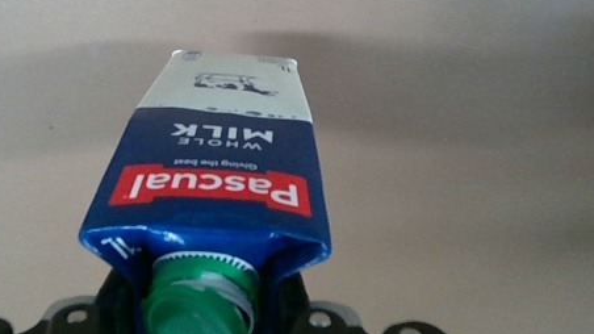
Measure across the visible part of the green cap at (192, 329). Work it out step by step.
Real size ≈ 2.8 cm
Edge pixels: (144, 331), (252, 327)
Apparent size = √((252 - 144)² + (331 - 327)²) = 108 px
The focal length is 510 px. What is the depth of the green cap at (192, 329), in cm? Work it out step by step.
Distance = focal length · real size / apparent size = 510 · 2.8 / 108 = 13.2 cm
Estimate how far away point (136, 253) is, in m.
0.139
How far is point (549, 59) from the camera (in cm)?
42.8
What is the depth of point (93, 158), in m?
0.464
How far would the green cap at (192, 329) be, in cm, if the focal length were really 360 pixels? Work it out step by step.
Distance = focal length · real size / apparent size = 360 · 2.8 / 108 = 9.3 cm
